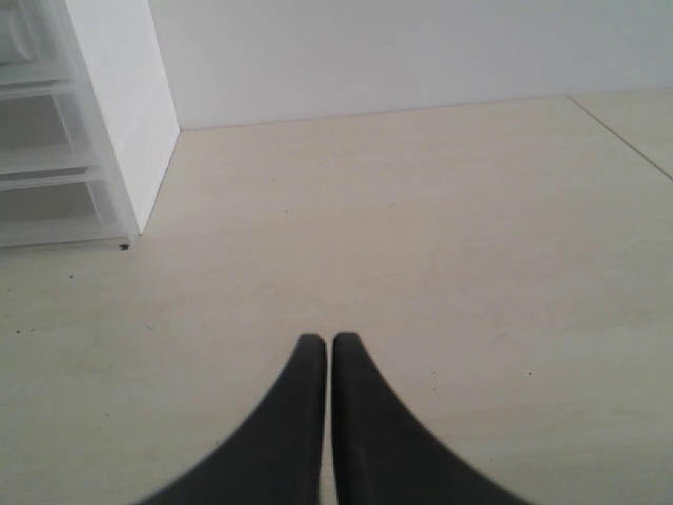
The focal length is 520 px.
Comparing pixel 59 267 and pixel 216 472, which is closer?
pixel 216 472

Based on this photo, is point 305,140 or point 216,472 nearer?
point 216,472

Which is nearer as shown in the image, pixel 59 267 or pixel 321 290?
pixel 321 290

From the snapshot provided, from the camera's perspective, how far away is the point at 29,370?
35.1cm

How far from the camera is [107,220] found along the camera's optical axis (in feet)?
1.514

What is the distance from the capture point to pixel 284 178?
55.1cm

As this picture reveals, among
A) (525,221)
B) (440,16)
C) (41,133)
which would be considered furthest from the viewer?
(440,16)

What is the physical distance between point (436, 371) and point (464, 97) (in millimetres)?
443

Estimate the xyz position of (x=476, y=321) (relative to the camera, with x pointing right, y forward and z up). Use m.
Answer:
(0.099, 0.364, -0.063)

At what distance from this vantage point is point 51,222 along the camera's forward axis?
1.529ft

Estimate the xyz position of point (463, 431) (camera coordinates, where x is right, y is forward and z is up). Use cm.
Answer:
(7.2, 29.4, -11.3)

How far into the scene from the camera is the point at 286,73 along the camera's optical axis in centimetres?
63.5

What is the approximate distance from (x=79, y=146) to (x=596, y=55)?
59.9 centimetres

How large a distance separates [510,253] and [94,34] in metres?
0.372

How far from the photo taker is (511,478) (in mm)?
271

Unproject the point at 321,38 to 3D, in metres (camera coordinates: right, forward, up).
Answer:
(-0.016, 0.613, 0.227)

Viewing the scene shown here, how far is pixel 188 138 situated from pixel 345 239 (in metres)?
0.301

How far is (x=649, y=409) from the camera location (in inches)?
11.80

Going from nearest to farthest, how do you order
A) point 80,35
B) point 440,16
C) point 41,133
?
1. point 80,35
2. point 41,133
3. point 440,16

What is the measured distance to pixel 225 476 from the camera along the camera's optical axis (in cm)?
6.4

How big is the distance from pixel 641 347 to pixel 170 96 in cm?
55.5

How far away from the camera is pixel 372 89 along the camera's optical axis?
2.154 ft

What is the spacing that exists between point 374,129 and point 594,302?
0.345m
